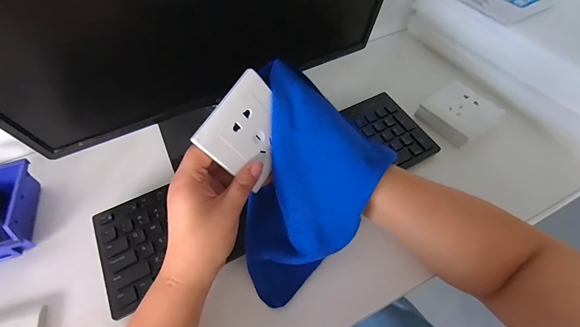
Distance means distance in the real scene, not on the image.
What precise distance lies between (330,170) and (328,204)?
0.034 metres

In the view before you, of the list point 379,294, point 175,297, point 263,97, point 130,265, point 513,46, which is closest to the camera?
point 175,297

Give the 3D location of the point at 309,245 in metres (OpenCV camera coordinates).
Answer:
(0.020, 0.084, 0.304)

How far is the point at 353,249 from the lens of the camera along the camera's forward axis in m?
0.368

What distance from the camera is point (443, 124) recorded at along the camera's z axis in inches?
16.88

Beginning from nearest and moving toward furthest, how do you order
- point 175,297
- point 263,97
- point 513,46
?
1. point 175,297
2. point 263,97
3. point 513,46

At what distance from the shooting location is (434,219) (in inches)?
11.31

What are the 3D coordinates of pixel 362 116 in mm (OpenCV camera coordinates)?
(108, -71, 443)

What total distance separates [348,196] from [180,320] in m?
0.180

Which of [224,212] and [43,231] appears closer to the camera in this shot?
[224,212]

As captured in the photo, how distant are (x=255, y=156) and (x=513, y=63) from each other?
417mm

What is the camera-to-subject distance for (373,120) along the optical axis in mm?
439

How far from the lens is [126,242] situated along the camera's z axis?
13.17 inches

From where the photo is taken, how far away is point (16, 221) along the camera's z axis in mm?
335

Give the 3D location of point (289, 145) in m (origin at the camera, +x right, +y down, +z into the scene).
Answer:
(0.000, -0.018, 0.291)

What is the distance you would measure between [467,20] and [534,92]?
0.489 feet

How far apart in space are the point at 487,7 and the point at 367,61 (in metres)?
0.203

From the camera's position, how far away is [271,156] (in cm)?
29.6

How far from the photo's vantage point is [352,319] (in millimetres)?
352

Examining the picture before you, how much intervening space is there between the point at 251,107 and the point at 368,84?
39.3 centimetres

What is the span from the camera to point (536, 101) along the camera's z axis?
0.446 meters

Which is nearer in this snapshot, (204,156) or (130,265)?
(204,156)
